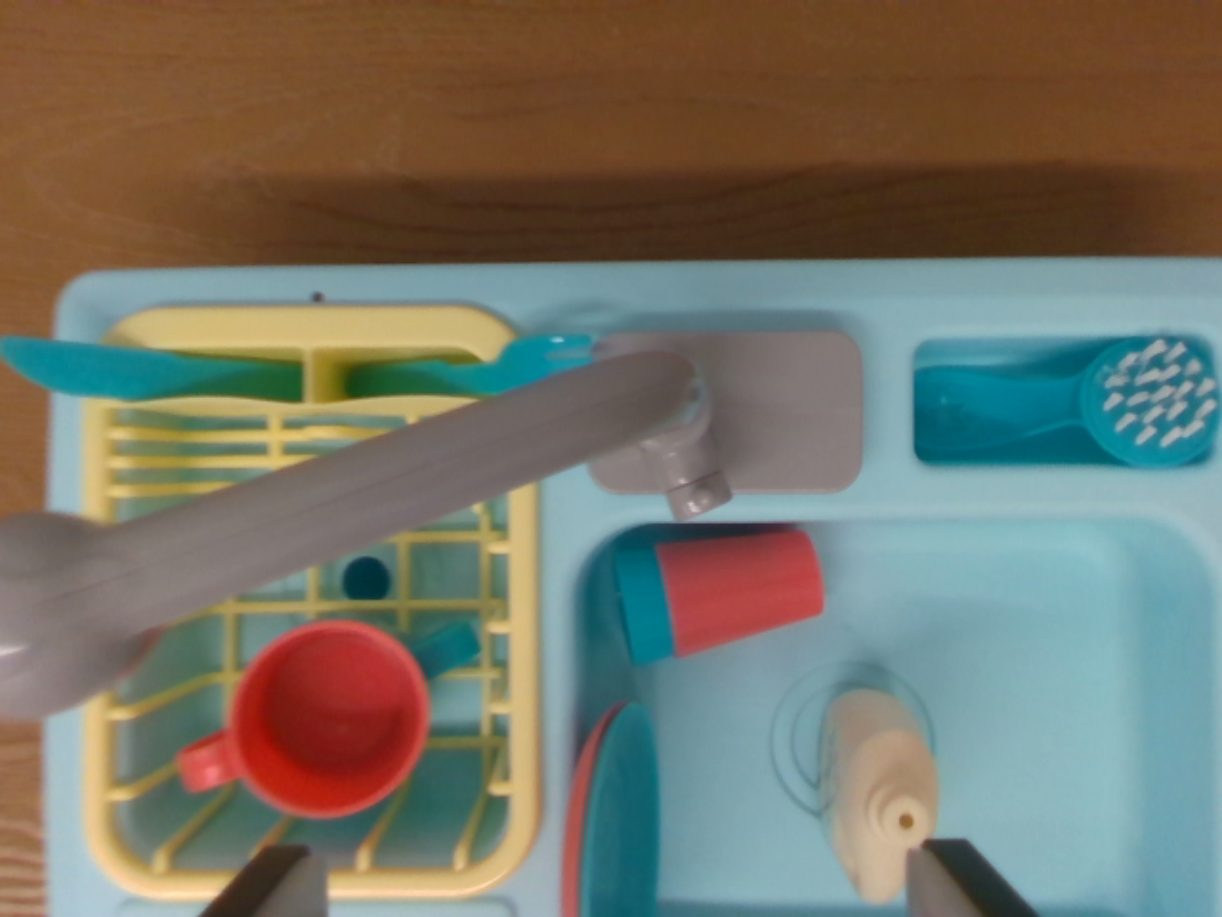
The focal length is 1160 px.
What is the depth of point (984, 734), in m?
0.43
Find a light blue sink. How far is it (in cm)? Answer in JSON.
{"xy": [1070, 631], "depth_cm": 42.7}
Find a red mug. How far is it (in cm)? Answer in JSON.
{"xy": [329, 721], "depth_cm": 39.3}
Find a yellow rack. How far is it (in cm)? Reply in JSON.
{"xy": [482, 575], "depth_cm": 42.4}
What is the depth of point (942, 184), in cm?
46.5
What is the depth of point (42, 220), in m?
0.48
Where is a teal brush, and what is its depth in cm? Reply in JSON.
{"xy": [1146, 402], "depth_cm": 35.6}
